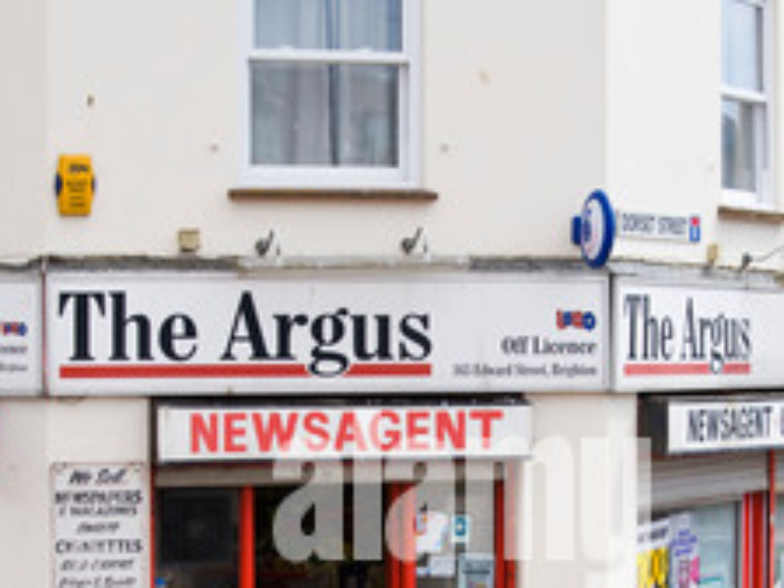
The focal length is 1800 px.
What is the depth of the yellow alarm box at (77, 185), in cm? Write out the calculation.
Endpoints: (74, 154), (74, 217)
True size ~ 37.0 cm
Apparent size = 217 - 154 = 63 px
Distance = focal length * true size / apparent size = 1800 * 37.0 / 63 = 1057.1 cm
